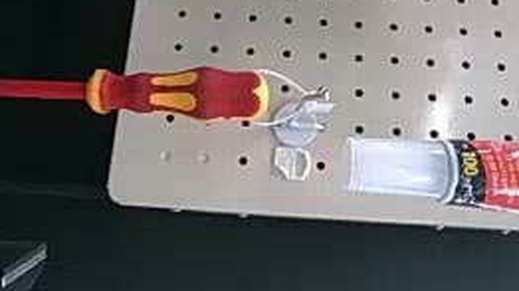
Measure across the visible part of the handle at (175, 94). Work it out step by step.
True size: about 10.1 cm
Endpoints: (88, 94), (268, 94)
Size in pixels = 268 - 88 = 180 px
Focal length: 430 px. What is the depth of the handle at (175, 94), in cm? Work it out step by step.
Distance from the camera = focal length * true size / size in pixels = 430 * 10.1 / 180 = 24.1 cm
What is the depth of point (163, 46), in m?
0.348
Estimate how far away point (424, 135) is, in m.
0.331
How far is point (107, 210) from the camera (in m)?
0.342
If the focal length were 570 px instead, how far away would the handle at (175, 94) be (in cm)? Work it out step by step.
Distance from the camera = focal length * true size / size in pixels = 570 * 10.1 / 180 = 32.0 cm
